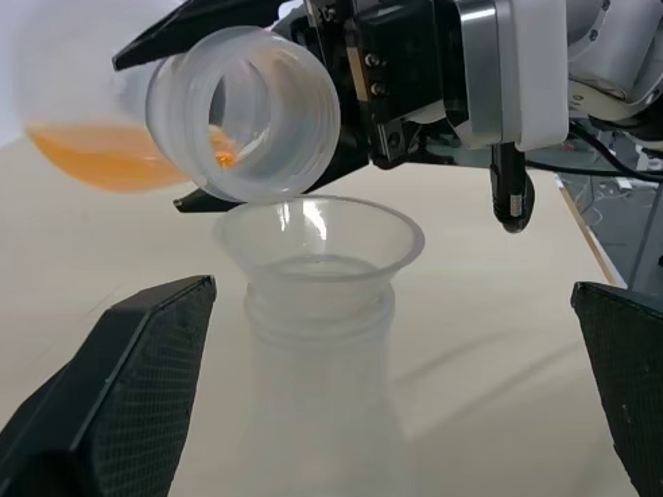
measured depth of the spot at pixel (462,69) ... 15 cm.
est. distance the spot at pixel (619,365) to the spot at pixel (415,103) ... 11 cm.
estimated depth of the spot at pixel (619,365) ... 8 cm.
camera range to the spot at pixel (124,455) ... 6 cm.
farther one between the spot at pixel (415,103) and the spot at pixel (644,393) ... The spot at pixel (415,103).
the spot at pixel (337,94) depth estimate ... 18 cm.
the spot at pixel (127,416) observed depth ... 6 cm.
